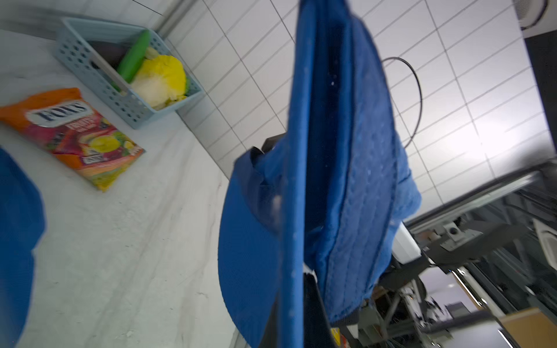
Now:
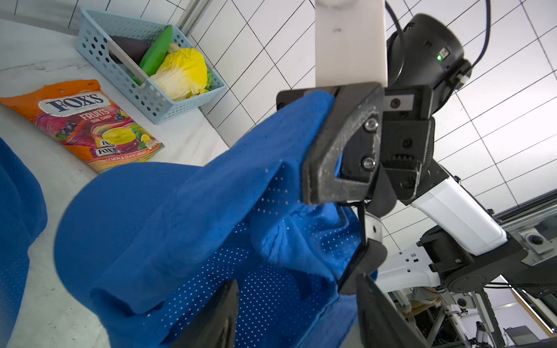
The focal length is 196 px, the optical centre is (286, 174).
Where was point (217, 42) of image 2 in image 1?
[195, 49]
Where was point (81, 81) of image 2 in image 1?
[63, 90]
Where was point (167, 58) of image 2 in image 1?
[145, 63]
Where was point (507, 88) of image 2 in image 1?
[436, 112]
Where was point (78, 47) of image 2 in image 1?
[55, 53]
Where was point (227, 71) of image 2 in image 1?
[204, 77]
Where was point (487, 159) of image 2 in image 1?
[421, 168]
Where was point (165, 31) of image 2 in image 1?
[142, 36]
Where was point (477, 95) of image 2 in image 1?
[415, 116]
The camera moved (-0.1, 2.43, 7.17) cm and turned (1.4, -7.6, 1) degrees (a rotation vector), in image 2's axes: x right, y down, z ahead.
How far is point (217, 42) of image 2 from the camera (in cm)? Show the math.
Match in image 1: (195, 49)
Lens distortion: small, but non-square pixels can throw off triangulation
Depth by eye ≈ 61.8 cm
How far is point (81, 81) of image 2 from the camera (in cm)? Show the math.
Match in image 1: (63, 90)
Lens distortion: small, but non-square pixels can throw off triangulation
Depth by eye ≈ 34.5 cm
